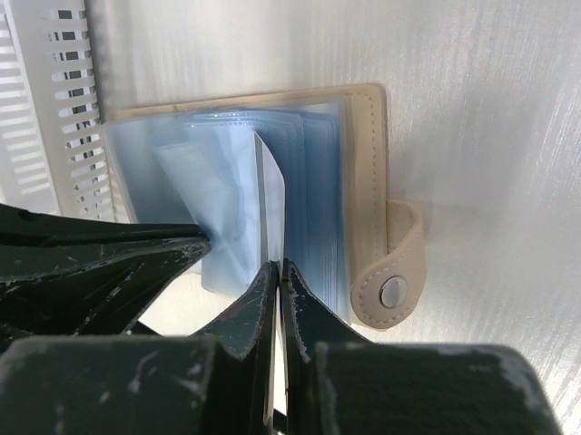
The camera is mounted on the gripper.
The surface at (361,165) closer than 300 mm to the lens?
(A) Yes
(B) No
A
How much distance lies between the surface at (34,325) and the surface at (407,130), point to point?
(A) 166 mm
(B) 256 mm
A
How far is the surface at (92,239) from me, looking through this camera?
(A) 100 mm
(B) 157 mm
B
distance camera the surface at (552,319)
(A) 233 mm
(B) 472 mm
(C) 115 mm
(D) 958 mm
C
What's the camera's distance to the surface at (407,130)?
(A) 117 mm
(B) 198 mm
A
